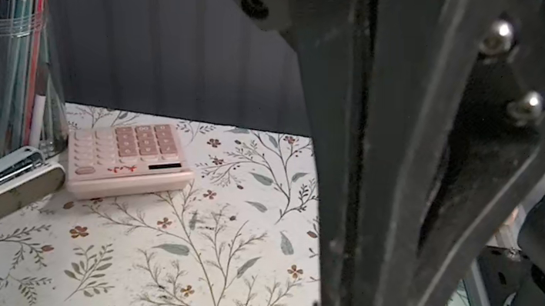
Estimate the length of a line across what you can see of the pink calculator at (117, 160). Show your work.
True size ~ 11.4 cm
Edge pixels: (68, 164), (182, 157)
Size in pixels = sqrt((182 - 68)**2 + (164 - 157)**2) = 114 px
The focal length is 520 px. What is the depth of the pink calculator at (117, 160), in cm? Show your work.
Depth = focal length * true size / size in pixels = 520 * 11.4 / 114 = 52.0 cm
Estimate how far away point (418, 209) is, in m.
0.09
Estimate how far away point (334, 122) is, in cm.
9.9
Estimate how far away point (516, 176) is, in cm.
11.6
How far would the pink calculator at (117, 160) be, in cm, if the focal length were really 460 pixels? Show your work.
Depth = focal length * true size / size in pixels = 460 * 11.4 / 114 = 46.0 cm
